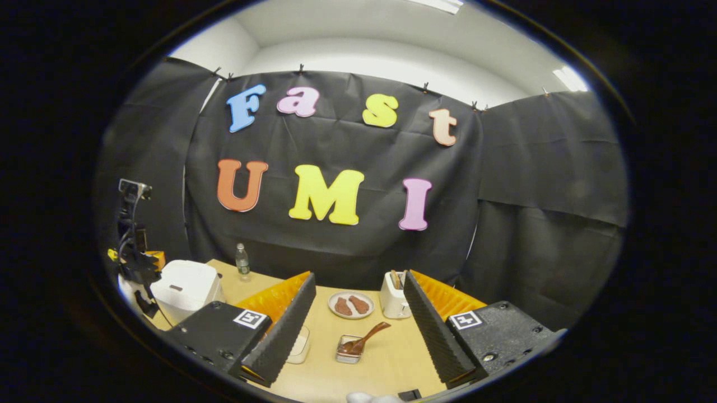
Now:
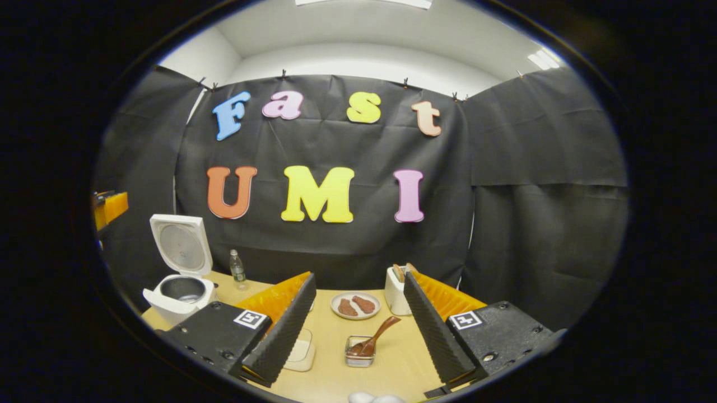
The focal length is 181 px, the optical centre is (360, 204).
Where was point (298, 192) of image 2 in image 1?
[307, 191]
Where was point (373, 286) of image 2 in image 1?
[370, 287]
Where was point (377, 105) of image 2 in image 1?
[394, 109]
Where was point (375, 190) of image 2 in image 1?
[383, 195]
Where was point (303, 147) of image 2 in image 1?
[316, 146]
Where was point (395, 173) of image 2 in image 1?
[405, 181]
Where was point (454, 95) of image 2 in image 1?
[473, 104]
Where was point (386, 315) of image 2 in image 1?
[378, 318]
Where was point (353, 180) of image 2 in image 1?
[362, 184]
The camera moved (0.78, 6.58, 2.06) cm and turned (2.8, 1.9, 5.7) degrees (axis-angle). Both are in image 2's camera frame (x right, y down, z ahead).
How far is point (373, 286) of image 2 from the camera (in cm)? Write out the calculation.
Same point in image 1: (370, 287)
Lens distortion: too large to triangulate
Depth ≈ 86.8 cm
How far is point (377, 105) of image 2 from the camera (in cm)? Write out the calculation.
Same point in image 1: (394, 109)
Lens distortion: too large to triangulate
Depth ≈ 94.0 cm
